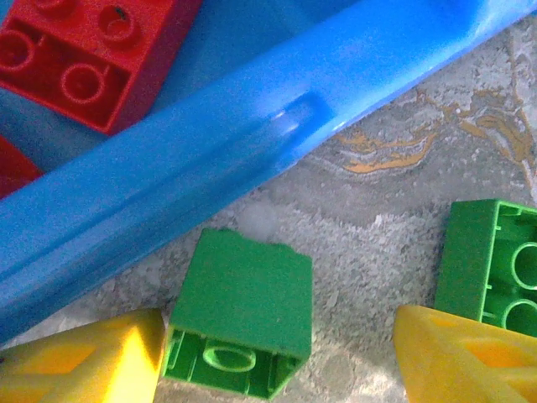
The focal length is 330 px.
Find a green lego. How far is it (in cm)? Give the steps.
Pixel: (239, 331)
Opposite edges: (178, 299), (310, 329)
Size in pixels = sqrt((310 - 178)^2 + (329 - 299)^2) = 135 px
Actual size ≈ 3.1 cm
Depth = focal length * actual size / size in pixels = 330 * 3.1 / 135 = 7.6 cm
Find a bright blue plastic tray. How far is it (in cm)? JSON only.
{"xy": [271, 75], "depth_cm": 4.9}
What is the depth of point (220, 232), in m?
0.09
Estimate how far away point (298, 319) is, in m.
0.08
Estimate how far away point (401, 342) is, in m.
0.09
